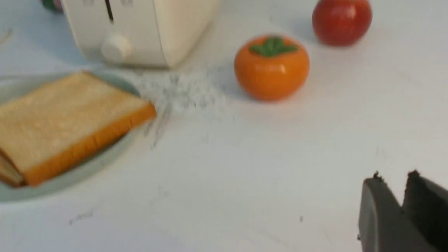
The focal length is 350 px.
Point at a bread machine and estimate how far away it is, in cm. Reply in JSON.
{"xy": [140, 13], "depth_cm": 38.5}
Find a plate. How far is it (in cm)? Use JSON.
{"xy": [12, 90], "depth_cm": 42.3}
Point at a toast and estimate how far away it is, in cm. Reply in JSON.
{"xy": [60, 122], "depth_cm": 31.4}
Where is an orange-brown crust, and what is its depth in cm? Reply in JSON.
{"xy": [55, 165], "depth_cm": 28.7}
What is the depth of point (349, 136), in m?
0.344
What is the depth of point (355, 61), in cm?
47.0
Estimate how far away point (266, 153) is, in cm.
32.6
